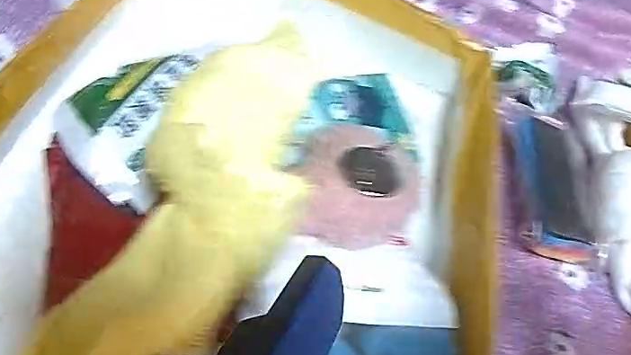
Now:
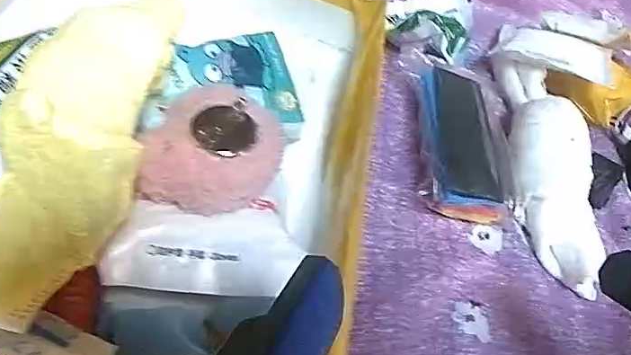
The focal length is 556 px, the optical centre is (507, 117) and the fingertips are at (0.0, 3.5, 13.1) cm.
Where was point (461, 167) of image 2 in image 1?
[558, 211]
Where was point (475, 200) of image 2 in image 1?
[567, 242]
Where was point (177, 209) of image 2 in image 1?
[319, 242]
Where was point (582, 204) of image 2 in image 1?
out of view
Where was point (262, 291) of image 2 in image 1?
[404, 322]
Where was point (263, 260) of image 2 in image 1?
[405, 293]
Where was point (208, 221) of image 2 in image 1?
[350, 255]
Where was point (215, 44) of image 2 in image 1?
[338, 83]
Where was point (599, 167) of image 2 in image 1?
out of view
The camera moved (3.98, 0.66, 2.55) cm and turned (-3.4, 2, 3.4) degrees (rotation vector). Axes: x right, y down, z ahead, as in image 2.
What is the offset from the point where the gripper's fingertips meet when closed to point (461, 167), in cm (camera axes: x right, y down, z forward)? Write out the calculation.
Same point in image 1: (558, 211)
Lens distortion: small
Without the rotation = (558, 211) rotated by (3.4, -2, -3.4) degrees = (543, 175)
Parallax in x = 543 − 461 = 82 px
Pixels from centre = 543 − 507 = 36 px
Depth = (focal length × move right − pixels from centre × move ahead) ÷ parallax = (556 × 3.98 − 36 × 2.55) ÷ 82 = (2212.88 − 91.8) ÷ 82 = 2121.08 ÷ 82 = 25.9 cm
Right of the camera = (x − centre x) × depth ÷ focal length = (461 − 507) × 25.9 ÷ 556 = -2.1 cm
Down from the camera = (y − centre y) × depth ÷ focal length = (167 − 117) × 25.9 ÷ 556 = 2.3 cm
From the fingertips = (right, down, depth) − fingertips = (-2.1, 2.3, 25.9) − (0.0, 3.5, 13.1) = (-2.1, -1.2, 12.8) cm
Between the fingers? no
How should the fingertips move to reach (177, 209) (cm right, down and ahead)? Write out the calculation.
Same point in image 1: (319, 242)
Lens distortion: too large to triangulate
Depth ≈ 15.6 cm
Right of the camera ≈ -10.7 cm
Down from the camera ≈ 3.0 cm
From the fingertips = (right, down, depth) − fingertips = (-10.7, 3.0, 15.6) − (0.0, 3.5, 13.1) = (-10.7, -0.5, 2.5) cm
Between the fingers? no
